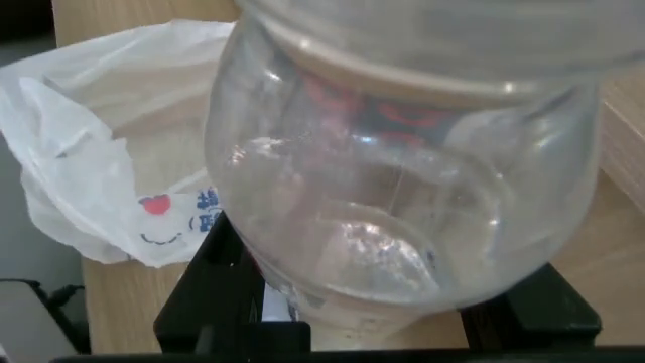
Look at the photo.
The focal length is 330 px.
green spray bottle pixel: Can't see any green spray bottle.
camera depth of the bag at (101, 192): 265 millimetres.
